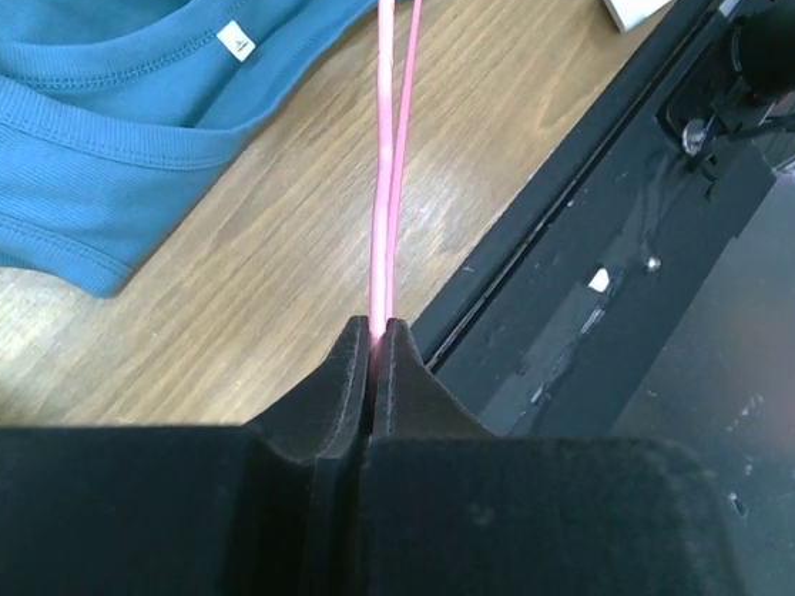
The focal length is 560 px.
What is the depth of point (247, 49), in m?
0.277
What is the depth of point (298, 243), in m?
0.299
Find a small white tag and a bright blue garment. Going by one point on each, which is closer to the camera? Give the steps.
Small white tag: pixel (234, 39), depth: about 27.2 cm
Bright blue garment: pixel (123, 12), depth: about 24.7 cm
Depths: 24.7 < 27.2
Answer: bright blue garment
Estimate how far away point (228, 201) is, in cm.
28.6
